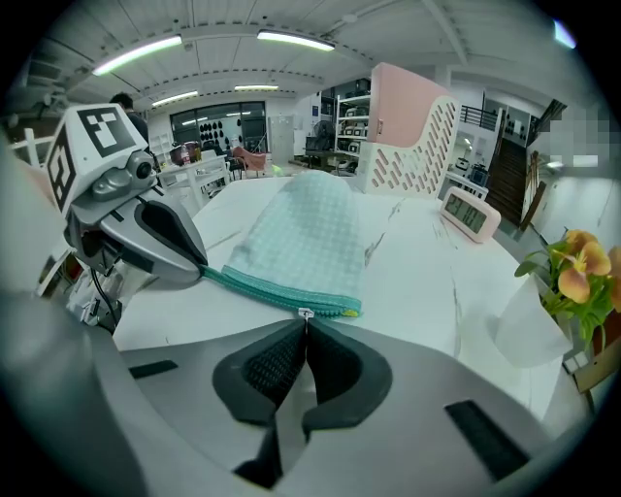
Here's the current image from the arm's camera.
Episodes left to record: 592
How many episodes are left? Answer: There are 592 episodes left to record.
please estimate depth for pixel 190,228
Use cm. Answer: About 14.0 cm.
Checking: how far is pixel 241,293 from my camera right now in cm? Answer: About 13.0 cm.
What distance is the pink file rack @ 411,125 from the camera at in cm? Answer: About 24.3 cm.
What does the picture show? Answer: Two grippers are at a teal checked zippered pouch on a white table, with a pink holder, a digital clock and a potted flower nearby.
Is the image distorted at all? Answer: Yes, it has a strong fisheye distortion with dark corners.
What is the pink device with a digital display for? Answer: It is a clock, normally used for telling the time.
